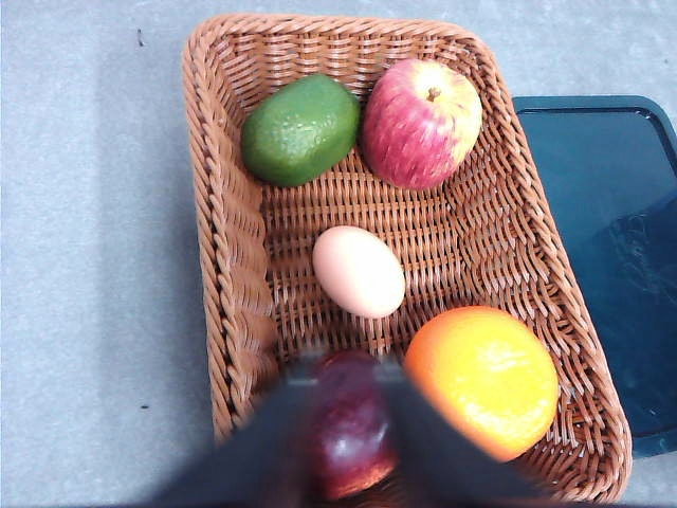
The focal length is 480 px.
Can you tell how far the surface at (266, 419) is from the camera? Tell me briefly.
Close to 90 millimetres.
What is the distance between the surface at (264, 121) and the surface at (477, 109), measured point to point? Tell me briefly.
roughly 123 millimetres
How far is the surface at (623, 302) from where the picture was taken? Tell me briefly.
Close to 342 millimetres.
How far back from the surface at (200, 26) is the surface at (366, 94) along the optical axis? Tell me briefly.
Just about 53 millimetres.
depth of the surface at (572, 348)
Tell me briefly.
Roughly 261 millimetres.
